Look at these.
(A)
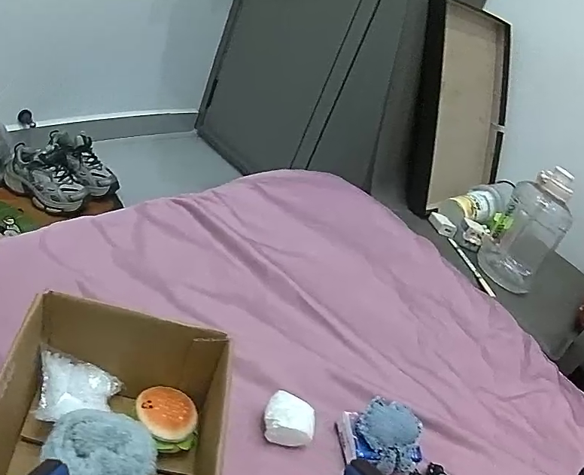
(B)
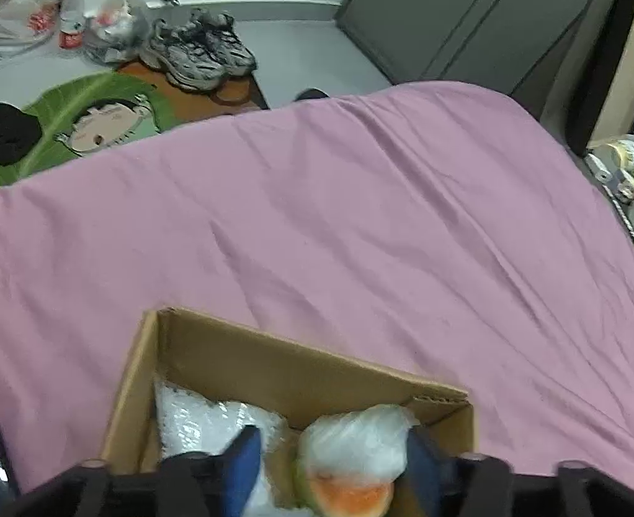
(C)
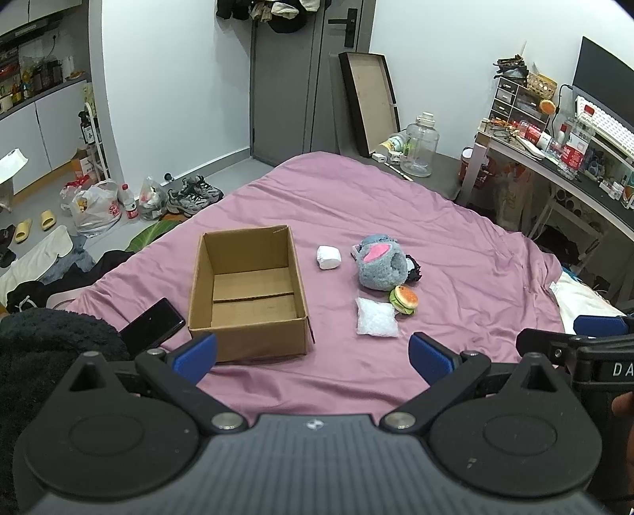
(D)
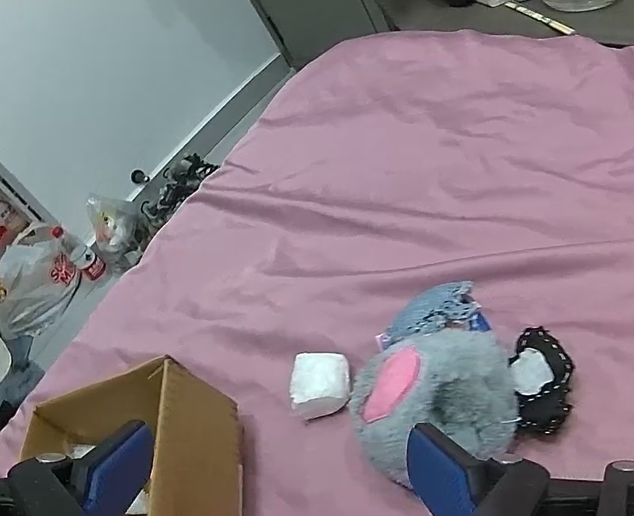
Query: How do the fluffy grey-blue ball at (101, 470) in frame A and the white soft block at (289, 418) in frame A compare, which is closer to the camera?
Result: the fluffy grey-blue ball
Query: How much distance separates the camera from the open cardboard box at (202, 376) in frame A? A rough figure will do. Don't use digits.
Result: forty-four centimetres
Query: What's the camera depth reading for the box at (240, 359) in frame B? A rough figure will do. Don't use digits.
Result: twenty centimetres
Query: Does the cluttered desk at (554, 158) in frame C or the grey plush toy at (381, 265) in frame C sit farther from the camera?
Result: the cluttered desk
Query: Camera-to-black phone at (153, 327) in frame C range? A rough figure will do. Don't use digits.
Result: forty-four centimetres
